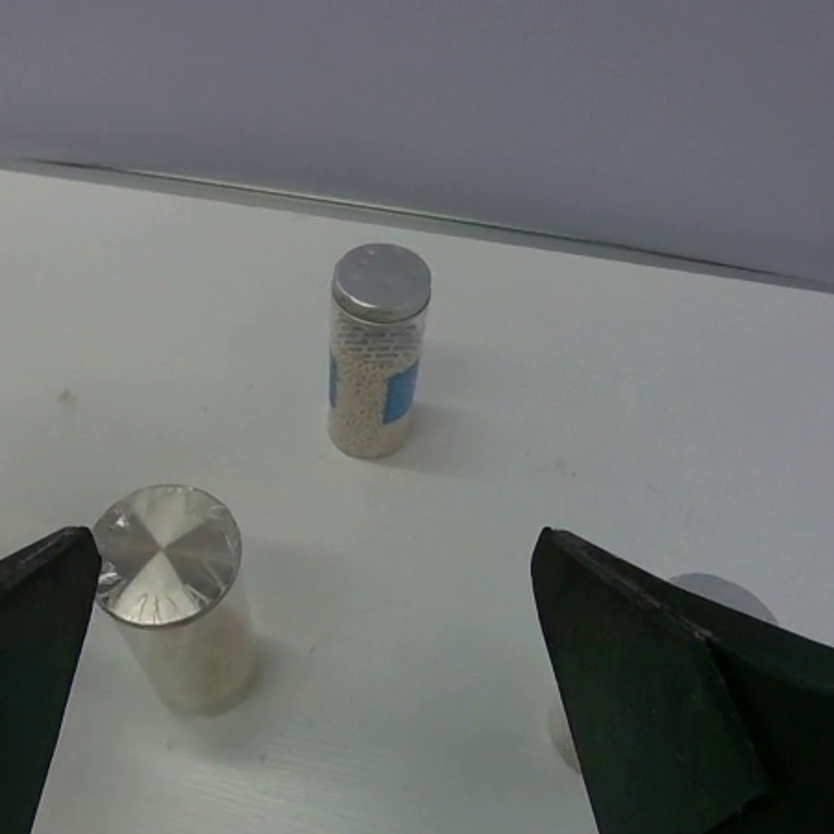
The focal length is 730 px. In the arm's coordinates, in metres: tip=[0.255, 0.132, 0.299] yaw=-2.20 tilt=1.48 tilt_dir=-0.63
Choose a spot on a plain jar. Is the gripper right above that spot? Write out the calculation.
Plain jar: at (172, 600)
Spot straight below the gripper: (319, 803)
Error right in the picture ≈ -0.060 m
Error up in the picture ≈ 0.052 m
Picture right, in the arm's axes = (cos(yaw), sin(yaw)) = (cos(-2.20), sin(-2.20)) = (-0.589, -0.808)
Picture up, in the arm's axes = (-sin(yaw), cos(yaw)) = (0.808, -0.589)
Move = error right · picture right + error up · picture up = -0.060 · (-0.589, -0.808) + 0.052 · (0.808, -0.589) = (0.077, 0.018) m
Goal = tip + move = (0.255, 0.132) + (0.077, 0.018) = (0.332, 0.150) m
Length of the move = √(0.077² + 0.018²) = 0.079 m
Lined up (within 0.02 m)? 0.079 ≥ 0.02, so no
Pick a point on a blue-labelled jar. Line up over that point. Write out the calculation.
Blue-labelled jar: at (376, 354)
Spot straight below the gripper: (319, 803)
Error right in the picture ≈ 0.034 m
Error up in the picture ≈ 0.225 m
Picture right, in the arm's axes = (cos(yaw), sin(yaw)) = (cos(-2.20), sin(-2.20)) = (-0.589, -0.808)
Picture up, in the arm's axes = (-sin(yaw), cos(yaw)) = (0.808, -0.589)
Move = error right · picture right + error up · picture up = 0.034 · (-0.589, -0.808) + 0.225 · (0.808, -0.589) = (0.162, -0.160) m
Goal = tip + move = (0.255, 0.132) + (0.162, -0.160) = (0.417, -0.028) m
Length of the move = √(0.162² + (-0.160)²) = 0.228 m
Already lined up (within 0.02 m)? 0.228 ≥ 0.02, so no
